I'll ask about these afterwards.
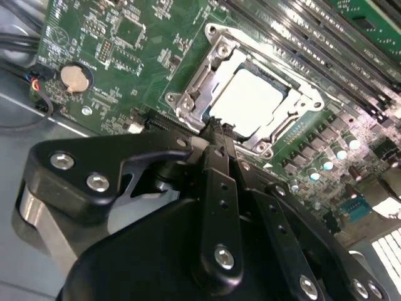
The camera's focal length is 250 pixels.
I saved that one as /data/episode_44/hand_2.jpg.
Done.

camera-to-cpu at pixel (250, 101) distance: 0.177 m.
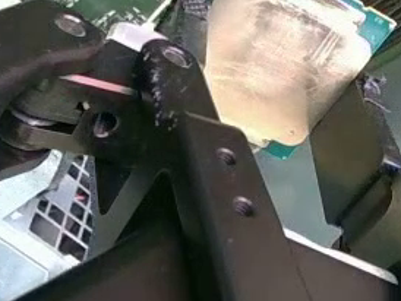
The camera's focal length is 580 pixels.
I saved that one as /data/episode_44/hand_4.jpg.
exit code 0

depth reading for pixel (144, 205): 0.094 m.
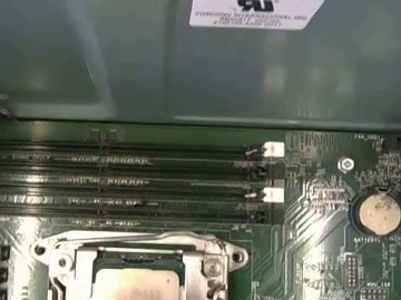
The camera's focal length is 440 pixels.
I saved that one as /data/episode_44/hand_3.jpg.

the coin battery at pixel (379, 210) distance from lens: 0.216 m.
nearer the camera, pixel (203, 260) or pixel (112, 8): Pixel (112, 8).
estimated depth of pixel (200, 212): 0.210 m.
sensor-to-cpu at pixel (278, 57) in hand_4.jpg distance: 0.144 m.
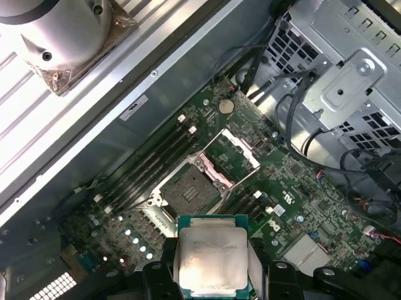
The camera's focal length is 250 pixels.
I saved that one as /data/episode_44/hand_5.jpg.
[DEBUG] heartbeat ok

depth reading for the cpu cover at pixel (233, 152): 0.329 m.
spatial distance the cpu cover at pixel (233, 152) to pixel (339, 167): 0.148 m.
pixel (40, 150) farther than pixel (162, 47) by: 0.175 m.
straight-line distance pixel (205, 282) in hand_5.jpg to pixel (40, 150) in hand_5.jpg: 0.324 m.
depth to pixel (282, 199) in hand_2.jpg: 0.110 m.
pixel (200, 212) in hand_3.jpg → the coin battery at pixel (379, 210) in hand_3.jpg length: 0.084 m.
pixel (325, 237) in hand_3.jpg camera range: 0.217 m.
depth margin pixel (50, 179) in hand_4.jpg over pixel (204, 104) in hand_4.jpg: 0.197 m.
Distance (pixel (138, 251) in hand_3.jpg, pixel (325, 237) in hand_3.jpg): 0.090 m.
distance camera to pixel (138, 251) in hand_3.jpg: 0.200 m.
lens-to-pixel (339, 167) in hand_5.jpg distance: 0.338 m.
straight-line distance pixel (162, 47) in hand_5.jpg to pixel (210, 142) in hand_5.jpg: 0.162 m.
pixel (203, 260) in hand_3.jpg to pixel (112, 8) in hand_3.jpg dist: 0.129 m.
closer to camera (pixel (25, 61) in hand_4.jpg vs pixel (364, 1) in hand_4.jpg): Pixel (25, 61) in hand_4.jpg.
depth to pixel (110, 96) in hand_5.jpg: 0.184 m.
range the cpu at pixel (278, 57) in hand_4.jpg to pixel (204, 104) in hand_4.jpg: 0.048 m.
